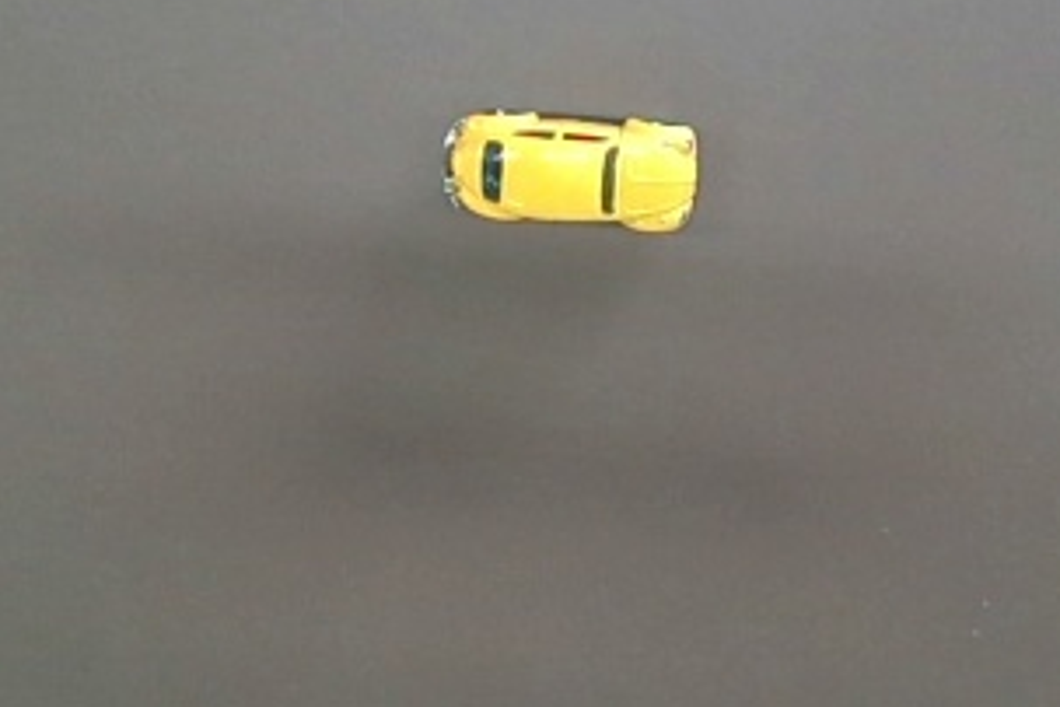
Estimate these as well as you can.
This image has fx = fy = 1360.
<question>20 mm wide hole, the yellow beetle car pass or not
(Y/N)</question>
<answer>N</answer>
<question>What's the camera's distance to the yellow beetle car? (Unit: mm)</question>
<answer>573 mm</answer>
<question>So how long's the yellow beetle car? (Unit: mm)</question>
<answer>108 mm</answer>
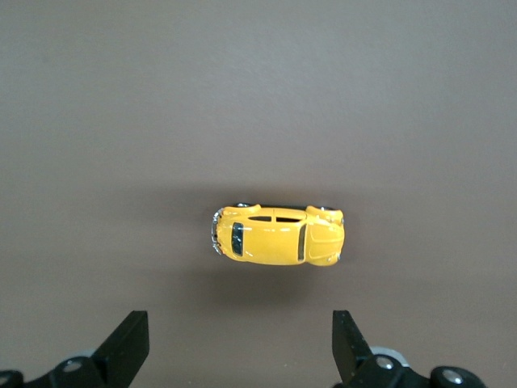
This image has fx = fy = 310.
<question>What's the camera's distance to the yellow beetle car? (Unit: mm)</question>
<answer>240 mm</answer>
